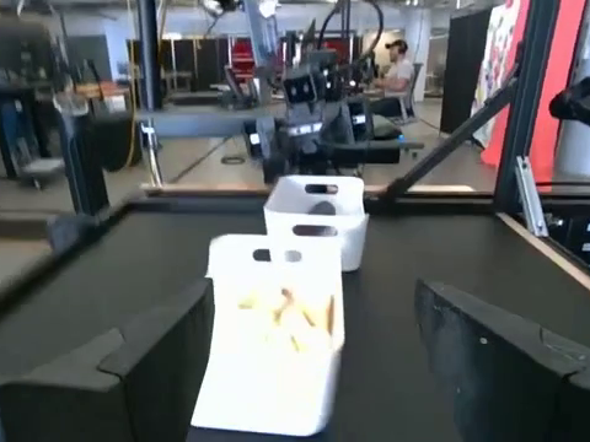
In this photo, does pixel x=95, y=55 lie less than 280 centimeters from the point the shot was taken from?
No.
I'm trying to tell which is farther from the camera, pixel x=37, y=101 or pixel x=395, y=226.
pixel x=37, y=101
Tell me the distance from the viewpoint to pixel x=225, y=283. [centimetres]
41.9
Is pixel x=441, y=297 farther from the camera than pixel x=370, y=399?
No.
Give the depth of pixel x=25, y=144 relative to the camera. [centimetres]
363.5
